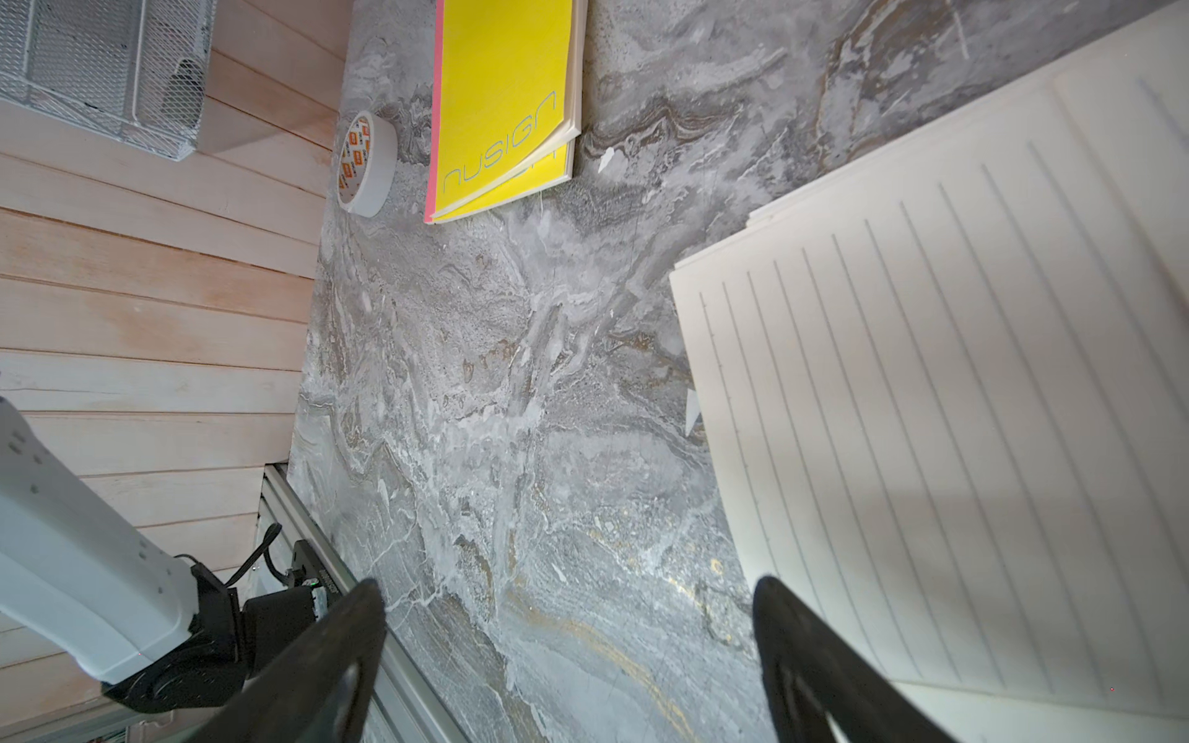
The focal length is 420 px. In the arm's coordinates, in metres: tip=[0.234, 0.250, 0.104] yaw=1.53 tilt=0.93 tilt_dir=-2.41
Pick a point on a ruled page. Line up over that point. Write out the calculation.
Ruled page: pixel (935, 331)
Where the gripper would land: (737, 533)
Offset right in the picture ≈ 0.066 m
Offset up in the picture ≈ 0.062 m
Picture right, in the arm's axes = (cos(yaw), sin(yaw)) = (cos(1.53), sin(1.53)) = (0.041, 0.999)
Picture up, in the arm's axes = (-sin(yaw), cos(yaw)) = (-0.999, 0.041)
Move = offset right * picture right + offset up * picture up = 0.066 * (0.041, 0.999) + 0.062 * (-0.999, 0.041) = (-0.059, 0.068) m
Target = tip + move = (0.234, 0.250) + (-0.059, 0.068) = (0.175, 0.318) m
Distance to move = sqrt((-0.059)^2 + 0.068^2) = 0.090 m
Lined up already (within 0.02 m)? 0.090 >= 0.02, so no
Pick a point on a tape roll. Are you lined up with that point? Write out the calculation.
Tape roll: pixel (369, 143)
Where the gripper would land: (737, 533)
Offset right in the picture ≈ -0.326 m
Offset up in the picture ≈ 0.292 m
Picture right, in the arm's axes = (cos(yaw), sin(yaw)) = (cos(1.53), sin(1.53)) = (0.041, 0.999)
Picture up, in the arm's axes = (-sin(yaw), cos(yaw)) = (-0.999, 0.041)
Move = offset right * picture right + offset up * picture up = -0.326 * (0.041, 0.999) + 0.292 * (-0.999, 0.041) = (-0.305, -0.314) m
Target = tip + move = (0.234, 0.250) + (-0.305, -0.314) = (-0.071, -0.064) m
Distance to move = sqrt((-0.305)^2 + (-0.314)^2) = 0.438 m
Lined up (within 0.02 m)? 0.438 >= 0.02, so no
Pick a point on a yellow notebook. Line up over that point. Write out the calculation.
Yellow notebook: pixel (509, 47)
Where the gripper would land: (737, 533)
Offset right in the picture ≈ -0.121 m
Offset up in the picture ≈ 0.261 m
Picture right, in the arm's axes = (cos(yaw), sin(yaw)) = (cos(1.53), sin(1.53)) = (0.041, 0.999)
Picture up, in the arm's axes = (-sin(yaw), cos(yaw)) = (-0.999, 0.041)
Move = offset right * picture right + offset up * picture up = -0.121 * (0.041, 0.999) + 0.261 * (-0.999, 0.041) = (-0.266, -0.110) m
Target = tip + move = (0.234, 0.250) + (-0.266, -0.110) = (-0.032, 0.140) m
Distance to move = sqrt((-0.266)^2 + (-0.110)^2) = 0.288 m
Lined up already (within 0.02 m)? 0.288 >= 0.02, so no
